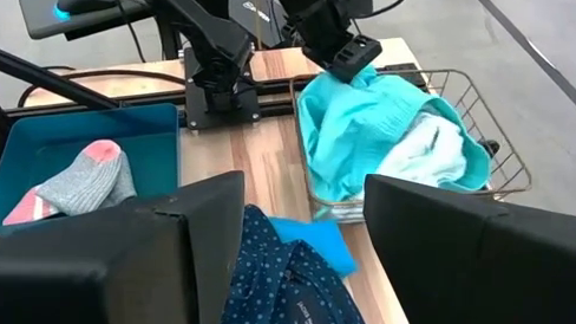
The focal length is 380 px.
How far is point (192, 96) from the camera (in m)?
0.693
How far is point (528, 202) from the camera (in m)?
1.574
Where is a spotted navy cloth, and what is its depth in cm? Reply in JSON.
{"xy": [289, 298], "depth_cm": 42.1}
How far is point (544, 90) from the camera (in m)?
2.014
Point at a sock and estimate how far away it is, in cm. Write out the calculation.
Position in the image: (77, 188)
Endpoints: (57, 207), (120, 153)
Apparent size = √((120 − 57)² + (207 − 153)²) = 83 px
Real size ≈ 11.1 cm
Depth = focal length × real size / apparent size = 380 × 11.1 / 83 = 50.8 cm
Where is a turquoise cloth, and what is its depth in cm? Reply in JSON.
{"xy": [358, 115], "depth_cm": 47.6}
